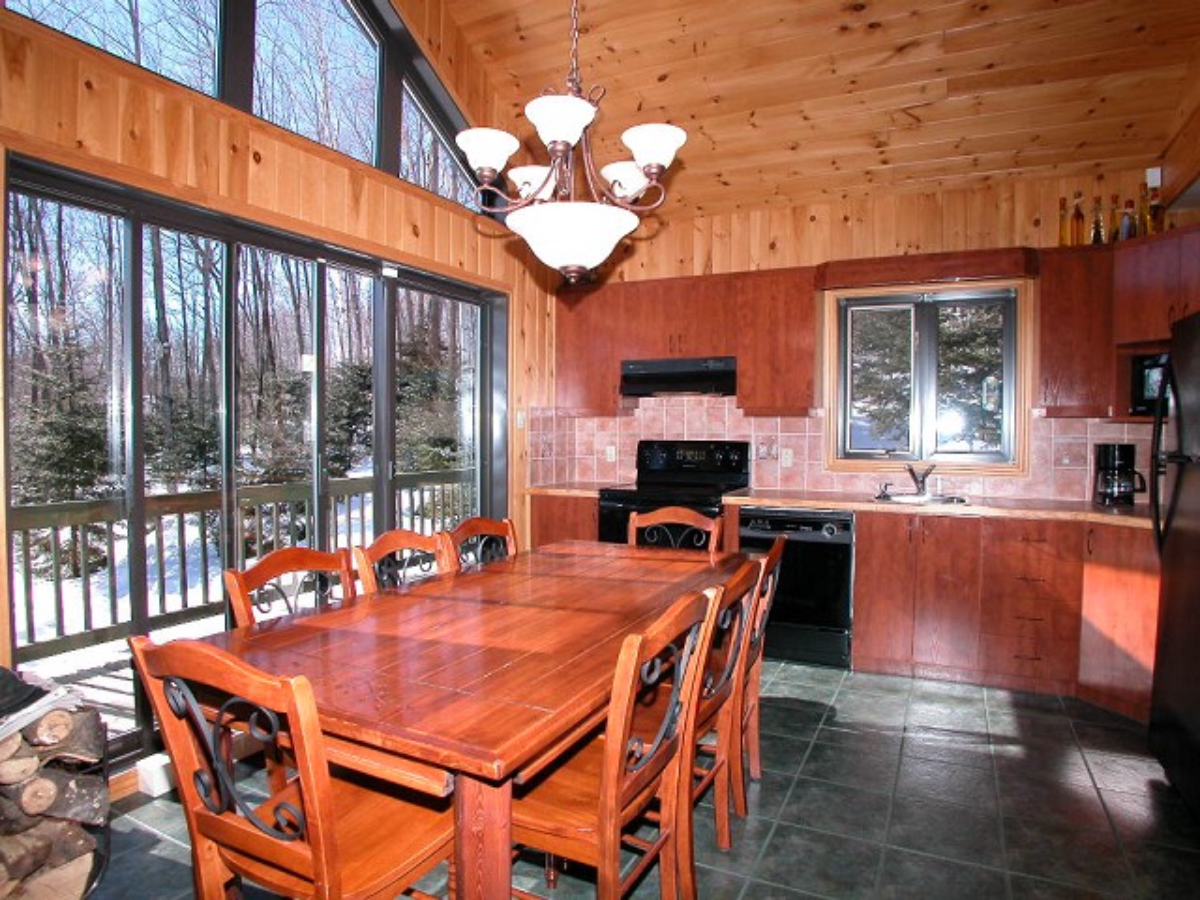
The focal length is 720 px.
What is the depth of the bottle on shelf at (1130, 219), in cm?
347.3
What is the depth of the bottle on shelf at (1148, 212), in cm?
347.7
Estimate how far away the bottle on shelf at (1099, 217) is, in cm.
360.8
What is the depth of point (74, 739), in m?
2.004
